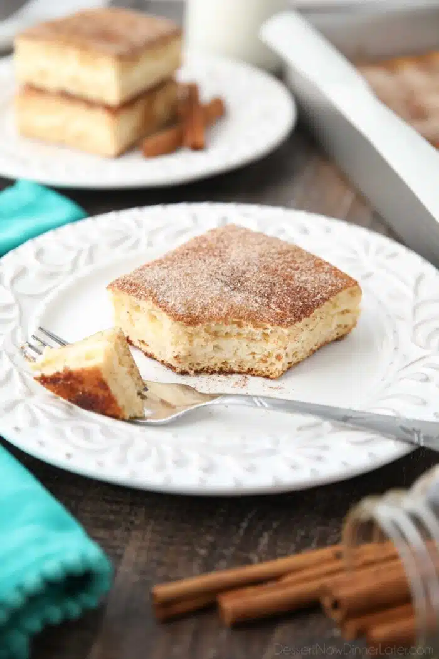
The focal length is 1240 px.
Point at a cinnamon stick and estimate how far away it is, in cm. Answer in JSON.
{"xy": [243, 575], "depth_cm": 36.8}
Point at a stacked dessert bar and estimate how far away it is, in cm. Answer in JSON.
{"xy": [97, 79], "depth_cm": 60.8}
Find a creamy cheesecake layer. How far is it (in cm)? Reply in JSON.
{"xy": [234, 337], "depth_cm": 45.5}
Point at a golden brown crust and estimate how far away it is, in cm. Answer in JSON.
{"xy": [236, 280], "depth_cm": 46.4}
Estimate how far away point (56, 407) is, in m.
0.423
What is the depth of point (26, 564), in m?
0.360
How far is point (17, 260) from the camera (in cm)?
50.5
